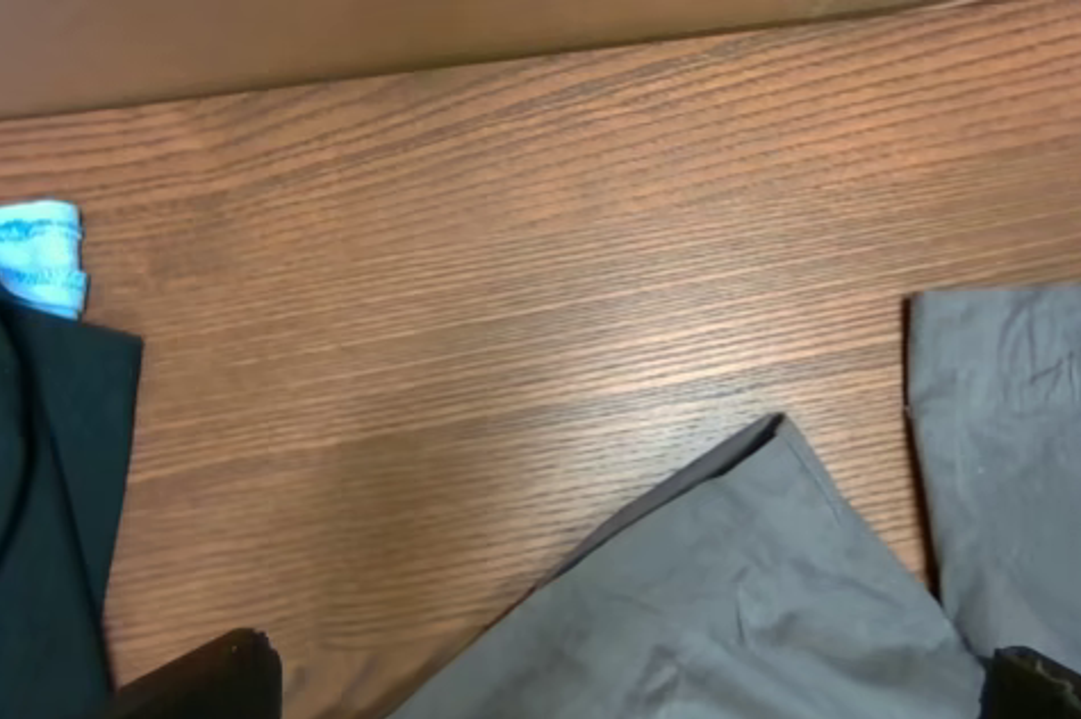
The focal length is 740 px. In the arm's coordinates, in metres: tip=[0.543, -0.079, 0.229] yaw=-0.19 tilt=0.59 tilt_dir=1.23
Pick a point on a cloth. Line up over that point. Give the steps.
Cloth: pixel (23, 376)
Where the gripper would land: (577, 556)
Offset right in the picture ≈ -0.223 m
Offset up in the picture ≈ 0.070 m
Picture right, in the arm's axes = (cos(yaw), sin(yaw)) = (cos(-0.19), sin(-0.19)) = (0.982, -0.189)
Picture up, in the arm's axes = (-sin(yaw), cos(yaw)) = (0.189, 0.982)
Move = offset right × picture right + offset up × picture up = -0.223 × (0.982, -0.189) + 0.070 × (0.189, 0.982) = (-0.206, 0.111) m
Goal = tip + move = (0.543, -0.079) + (-0.206, 0.111) = (0.337, 0.032) m
Length of the move = √((-0.206)² + 0.111²) = 0.234 m
Lined up already (within 0.02 m)? 0.234 ≥ 0.02, so no
